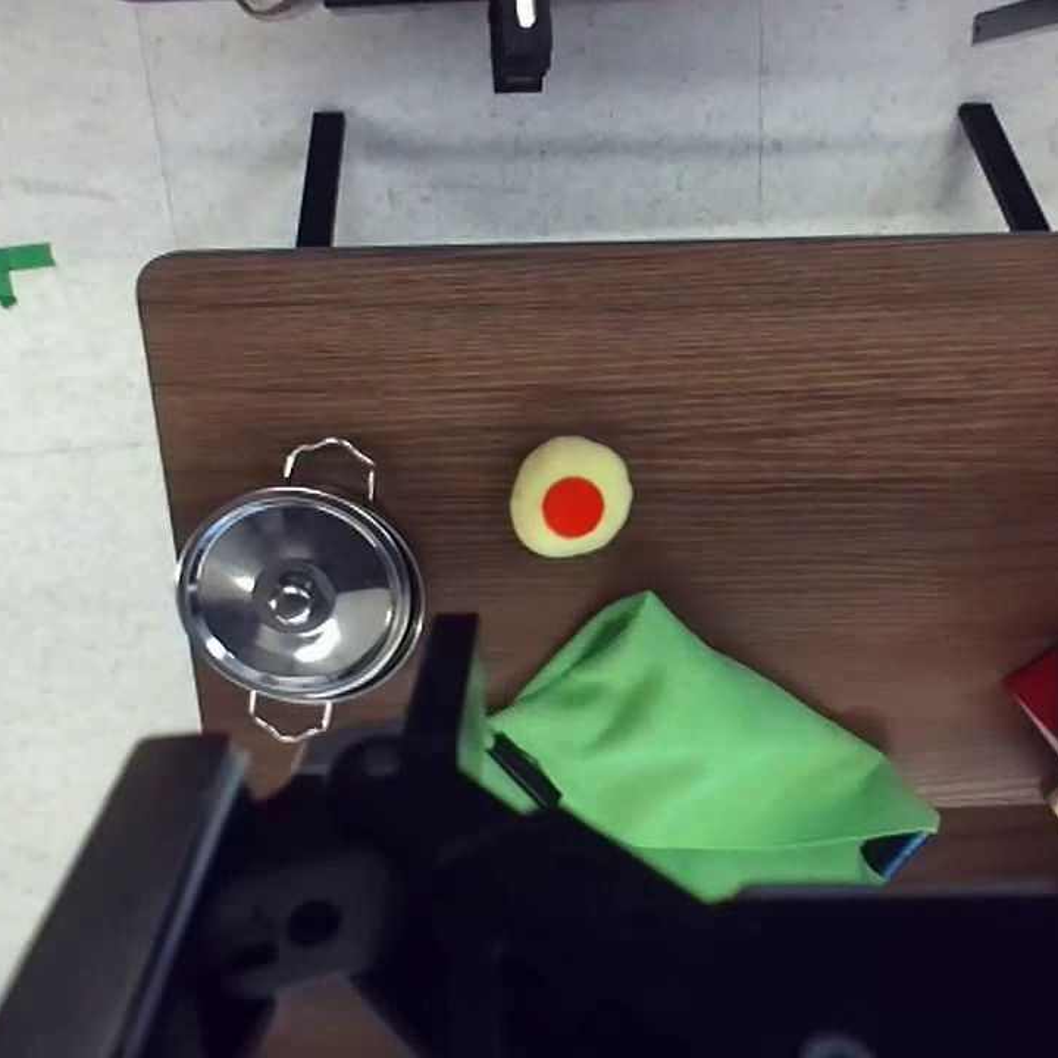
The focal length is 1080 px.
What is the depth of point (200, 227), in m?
1.073
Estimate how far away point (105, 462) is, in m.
1.140
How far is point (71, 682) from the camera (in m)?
1.233
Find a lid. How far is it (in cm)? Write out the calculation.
Position in the image: (299, 578)
Edges: (178, 594), (420, 594)
Size in the image = 420 - 178 = 242 px
True size ≈ 9.8 cm
Distance = focal length · true size / size in the image = 1080 · 9.8 / 242 = 43.7 cm
